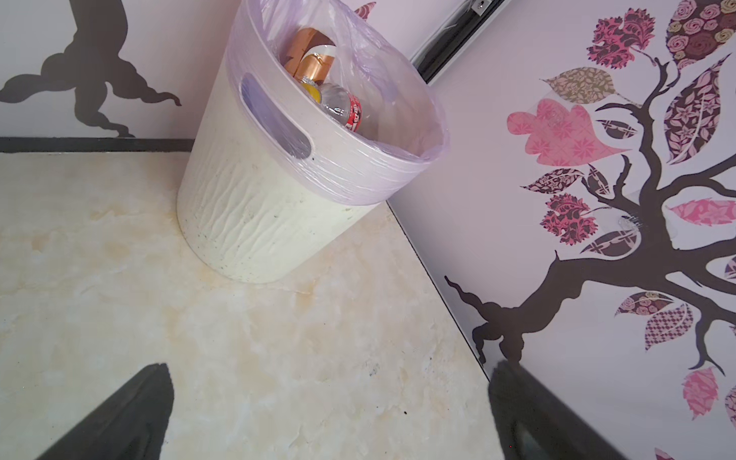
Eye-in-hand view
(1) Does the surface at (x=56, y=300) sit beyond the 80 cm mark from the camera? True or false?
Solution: false
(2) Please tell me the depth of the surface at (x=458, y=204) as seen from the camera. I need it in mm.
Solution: ~783 mm
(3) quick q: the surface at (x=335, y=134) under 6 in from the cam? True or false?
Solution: false
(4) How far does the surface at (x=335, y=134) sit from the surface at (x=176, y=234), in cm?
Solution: ~30.3 cm
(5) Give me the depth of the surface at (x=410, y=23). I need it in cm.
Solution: ~64.6 cm
